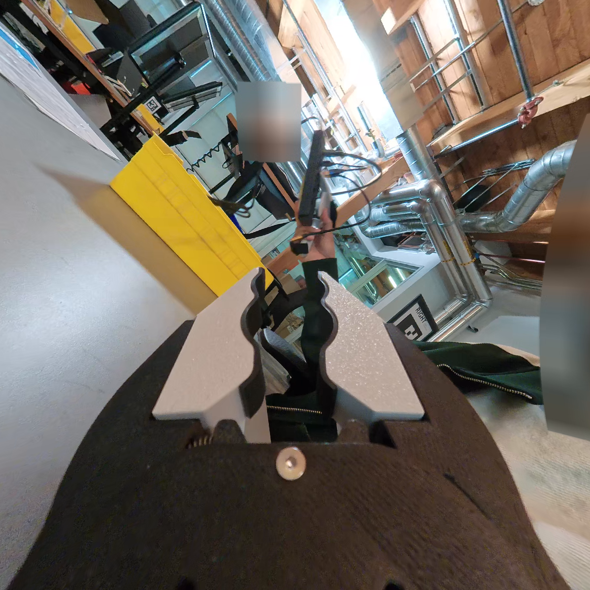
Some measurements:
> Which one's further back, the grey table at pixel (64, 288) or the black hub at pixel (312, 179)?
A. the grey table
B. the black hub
B.
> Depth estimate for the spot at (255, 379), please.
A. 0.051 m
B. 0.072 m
B.
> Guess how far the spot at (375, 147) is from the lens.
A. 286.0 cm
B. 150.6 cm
A.
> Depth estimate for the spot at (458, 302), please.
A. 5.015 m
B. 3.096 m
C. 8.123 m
B.
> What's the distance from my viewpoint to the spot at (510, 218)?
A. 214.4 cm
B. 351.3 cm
A.
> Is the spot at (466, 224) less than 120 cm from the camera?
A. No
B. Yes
A.
